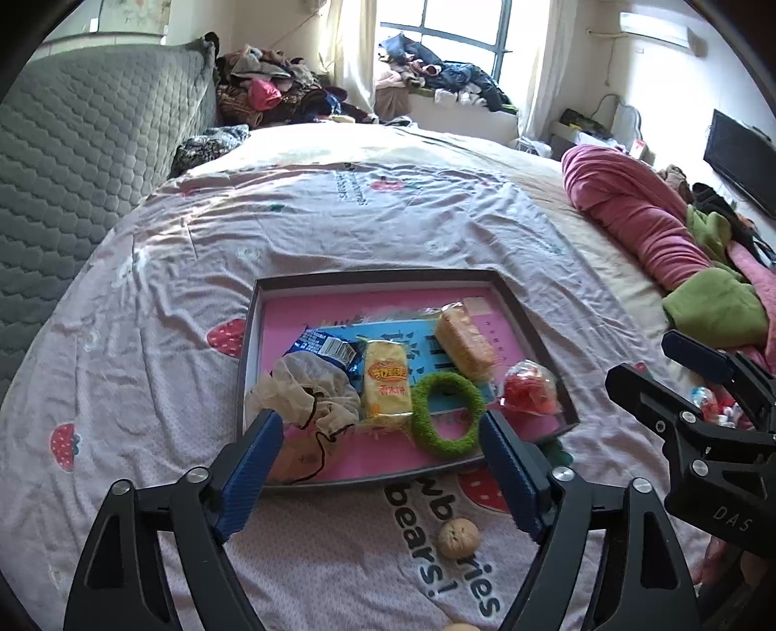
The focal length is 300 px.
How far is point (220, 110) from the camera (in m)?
1.020
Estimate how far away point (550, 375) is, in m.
0.243
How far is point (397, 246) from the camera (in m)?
0.422
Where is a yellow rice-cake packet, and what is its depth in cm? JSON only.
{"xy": [385, 384], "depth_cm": 24.9}
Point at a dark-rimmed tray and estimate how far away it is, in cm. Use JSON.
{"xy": [379, 277], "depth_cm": 35.4}
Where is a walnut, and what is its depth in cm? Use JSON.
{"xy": [458, 536], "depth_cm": 17.6}
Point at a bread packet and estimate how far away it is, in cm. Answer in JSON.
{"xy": [463, 340], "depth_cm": 28.7}
